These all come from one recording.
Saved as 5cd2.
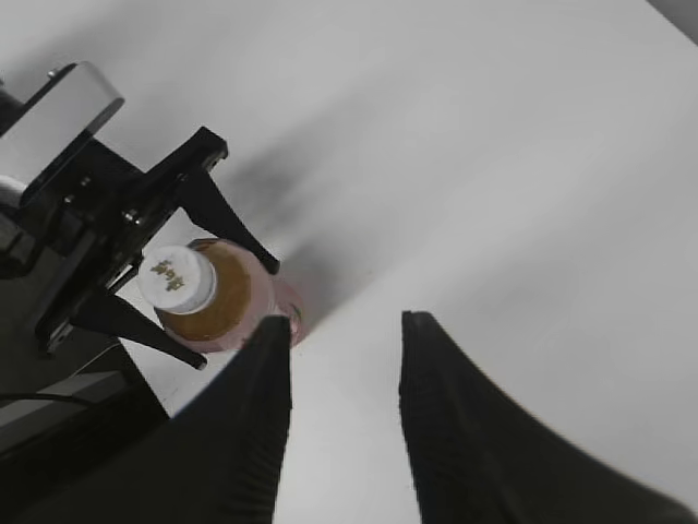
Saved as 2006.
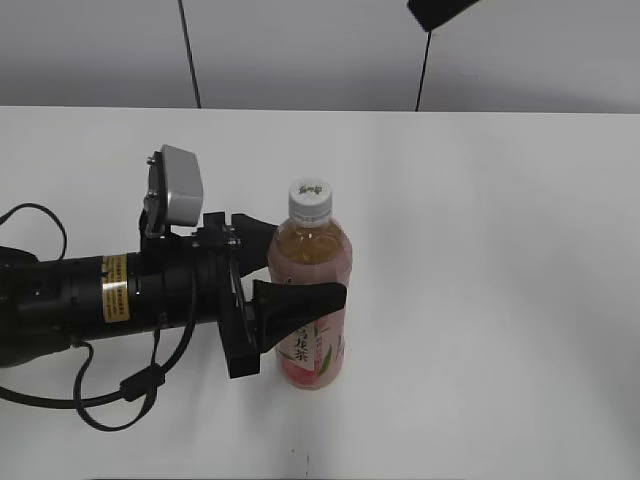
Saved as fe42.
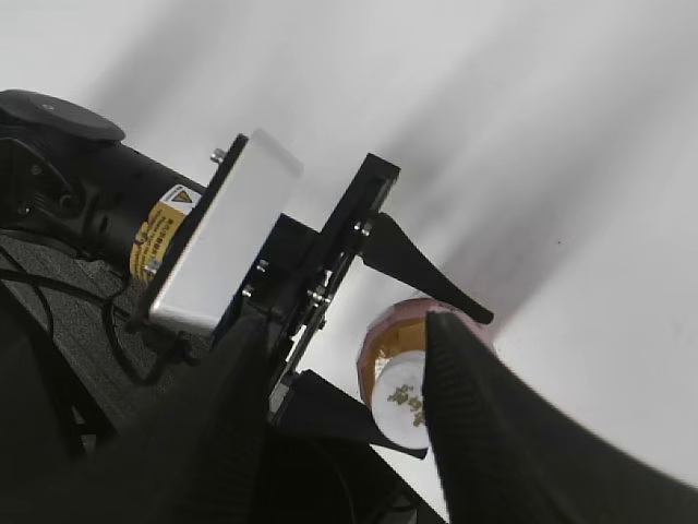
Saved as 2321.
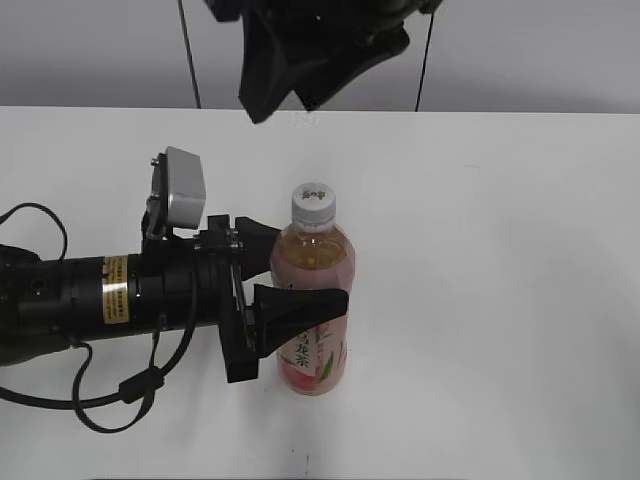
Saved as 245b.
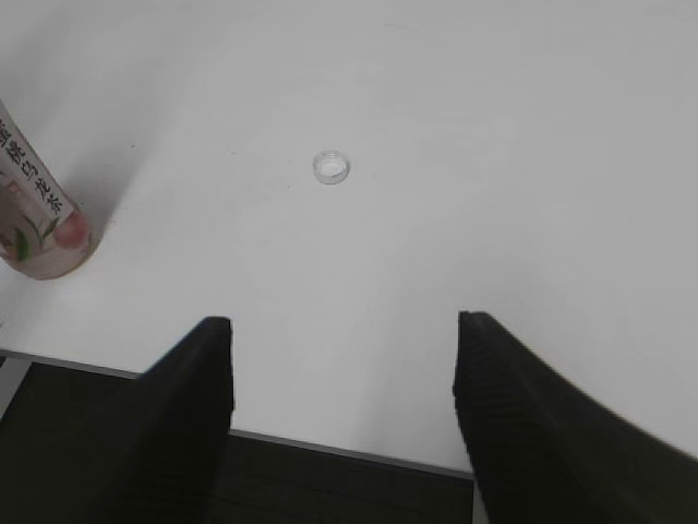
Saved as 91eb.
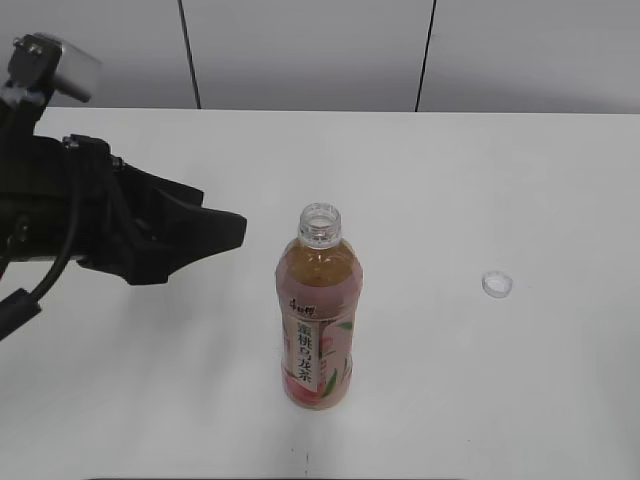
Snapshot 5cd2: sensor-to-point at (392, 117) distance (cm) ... 48.5
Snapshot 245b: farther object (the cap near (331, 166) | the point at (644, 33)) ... point at (644, 33)
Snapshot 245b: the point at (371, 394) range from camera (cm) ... 35.6
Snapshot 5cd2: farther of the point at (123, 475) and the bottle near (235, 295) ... bottle near (235, 295)
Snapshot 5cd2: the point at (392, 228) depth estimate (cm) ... 46.1
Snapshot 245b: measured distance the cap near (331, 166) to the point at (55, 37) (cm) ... 36.9
